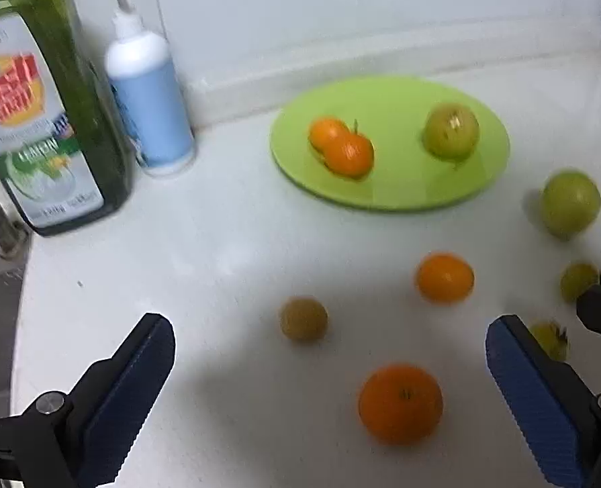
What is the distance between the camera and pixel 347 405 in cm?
21.3

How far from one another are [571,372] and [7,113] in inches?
13.72

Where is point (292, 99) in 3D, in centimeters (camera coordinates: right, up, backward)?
(-1.0, 16.2, -44.6)

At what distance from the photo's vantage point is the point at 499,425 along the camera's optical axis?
0.621 feet

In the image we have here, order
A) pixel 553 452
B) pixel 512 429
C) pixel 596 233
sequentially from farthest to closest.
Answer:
pixel 596 233 → pixel 512 429 → pixel 553 452

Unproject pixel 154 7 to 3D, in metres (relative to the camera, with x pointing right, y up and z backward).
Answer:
(-0.148, 0.227, -0.338)

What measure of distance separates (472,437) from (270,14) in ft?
1.357

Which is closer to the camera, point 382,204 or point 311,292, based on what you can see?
point 311,292

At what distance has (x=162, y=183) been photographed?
1.217 feet

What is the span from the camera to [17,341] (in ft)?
0.845

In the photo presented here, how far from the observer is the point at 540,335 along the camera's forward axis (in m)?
0.196

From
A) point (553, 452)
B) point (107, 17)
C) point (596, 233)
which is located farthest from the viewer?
point (107, 17)

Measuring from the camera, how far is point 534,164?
1.093 ft

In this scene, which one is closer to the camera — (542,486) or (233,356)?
(542,486)

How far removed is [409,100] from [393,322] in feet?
0.875

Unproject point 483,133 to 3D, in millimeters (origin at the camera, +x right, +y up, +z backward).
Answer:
(170, 100, -347)

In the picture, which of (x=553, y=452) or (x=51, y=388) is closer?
(x=553, y=452)

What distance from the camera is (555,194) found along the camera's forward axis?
9.94 inches

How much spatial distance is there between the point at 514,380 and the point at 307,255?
20.9 cm

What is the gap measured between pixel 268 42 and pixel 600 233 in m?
0.374

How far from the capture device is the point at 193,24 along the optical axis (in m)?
0.365

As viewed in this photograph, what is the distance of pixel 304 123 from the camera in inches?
15.25

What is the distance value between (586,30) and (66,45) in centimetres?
73.5
